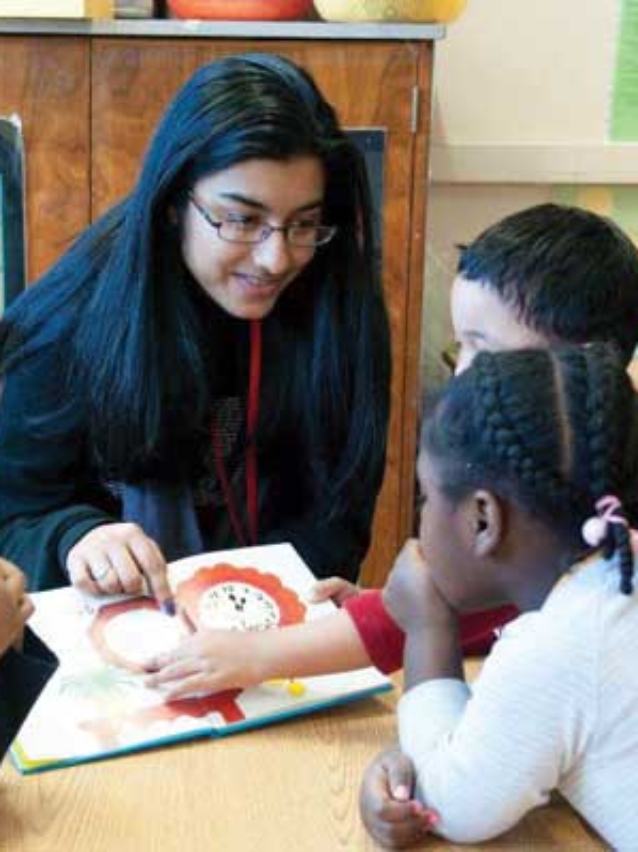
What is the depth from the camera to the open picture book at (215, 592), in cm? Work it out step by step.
Edge pixels: (12, 764), (387, 677)
True size parallel to the image plane ≈ 34.9 cm
Size in pixels = sqrt((387 - 12)^2 + (764 - 677)^2) = 385 px
Focal length ≈ 1310 px
Distance = focal length * true size / size in pixels = 1310 * 34.9 / 385 = 118.8 cm
